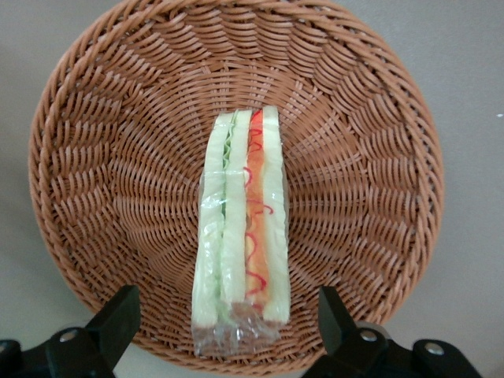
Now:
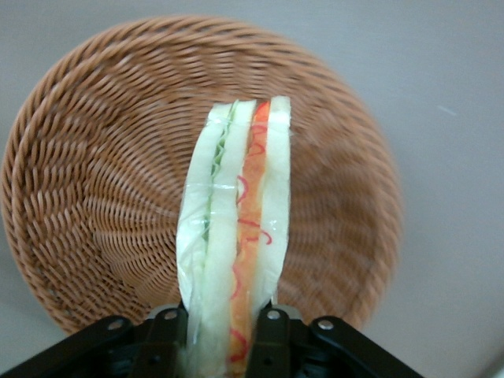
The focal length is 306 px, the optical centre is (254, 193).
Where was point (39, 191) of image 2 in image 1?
[68, 147]
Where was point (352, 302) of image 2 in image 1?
[374, 296]
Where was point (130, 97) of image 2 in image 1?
[175, 60]
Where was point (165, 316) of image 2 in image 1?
on the gripper
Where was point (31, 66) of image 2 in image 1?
[73, 16]
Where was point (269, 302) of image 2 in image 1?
on the gripper
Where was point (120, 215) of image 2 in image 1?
[146, 182]
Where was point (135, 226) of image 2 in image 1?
[160, 195]
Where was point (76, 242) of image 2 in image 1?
[97, 205]
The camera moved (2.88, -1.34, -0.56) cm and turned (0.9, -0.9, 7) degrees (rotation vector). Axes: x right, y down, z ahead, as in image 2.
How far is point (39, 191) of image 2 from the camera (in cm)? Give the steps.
In image 1: (68, 147)
Lens distortion: small
Without the rotation = (68, 147) rotated by (-0.9, 0.9, -7) degrees = (71, 175)
Shift in x = 71 - 39 = 32 px
Pixels from centre = 71 - 254 = -183 px
Depth = (focal length * move right - pixels from centre * move ahead) / shift = (306 * 2.88 - (-183) * (-0.56)) / 32 = (881.28 - 102.48) / 32 = 778.8 / 32 = 24.3 cm
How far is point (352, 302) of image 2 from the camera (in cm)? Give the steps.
In image 1: (374, 296)
Lens distortion: small
Without the rotation = (374, 296) rotated by (-0.9, 0.9, -7) degrees = (392, 286)
Shift in x = 392 - 352 = 40 px
Pixels from centre = 392 - 254 = 138 px
Depth = (focal length * move right - pixels from centre * move ahead) / shift = (306 * 2.88 - 138 * (-0.56)) / 40 = (881.28 - (-77.28)) / 40 = 958.56 / 40 = 24.0 cm
